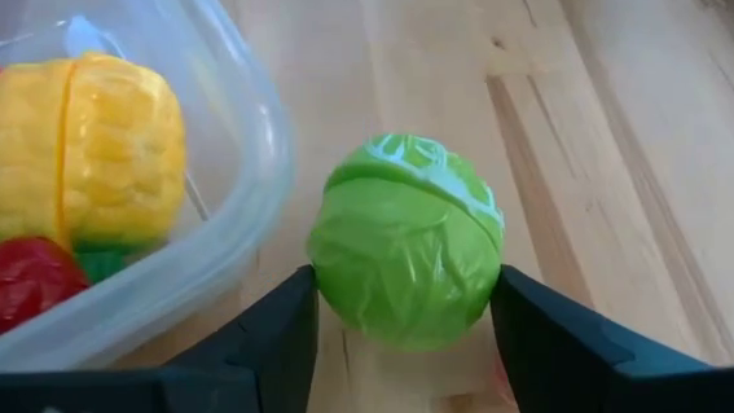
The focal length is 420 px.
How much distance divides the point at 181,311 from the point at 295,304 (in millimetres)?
59

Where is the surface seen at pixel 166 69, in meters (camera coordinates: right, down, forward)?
(-0.076, -0.052, 0.159)

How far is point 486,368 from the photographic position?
12.4 cm

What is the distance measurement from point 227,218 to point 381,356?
0.211ft

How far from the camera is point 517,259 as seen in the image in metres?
0.14

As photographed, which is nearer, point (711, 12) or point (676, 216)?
point (676, 216)

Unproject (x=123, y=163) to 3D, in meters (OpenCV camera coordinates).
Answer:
(-0.053, -0.009, 0.092)

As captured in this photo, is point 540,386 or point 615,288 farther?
point 615,288

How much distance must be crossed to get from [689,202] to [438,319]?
12.1cm

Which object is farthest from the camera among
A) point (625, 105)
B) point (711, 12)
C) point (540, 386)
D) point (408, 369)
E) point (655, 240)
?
point (711, 12)

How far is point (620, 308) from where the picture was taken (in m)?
0.13

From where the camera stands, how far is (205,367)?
2.31 inches

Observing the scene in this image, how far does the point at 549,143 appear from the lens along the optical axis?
15.8 centimetres

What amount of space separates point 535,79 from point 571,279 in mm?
82

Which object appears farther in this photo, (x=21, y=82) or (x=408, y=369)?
(x=408, y=369)

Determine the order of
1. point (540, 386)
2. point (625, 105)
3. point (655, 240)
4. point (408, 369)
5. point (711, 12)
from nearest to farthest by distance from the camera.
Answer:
point (540, 386) < point (408, 369) < point (655, 240) < point (625, 105) < point (711, 12)

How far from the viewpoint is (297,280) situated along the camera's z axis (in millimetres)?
94

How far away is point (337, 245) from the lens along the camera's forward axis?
0.312ft

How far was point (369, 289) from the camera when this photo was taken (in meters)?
0.09

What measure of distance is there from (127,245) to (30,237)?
0.02m

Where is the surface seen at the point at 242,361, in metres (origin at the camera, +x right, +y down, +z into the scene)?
(-0.018, 0.023, 0.060)

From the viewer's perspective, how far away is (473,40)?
0.17m

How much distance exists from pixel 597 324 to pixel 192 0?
0.18m
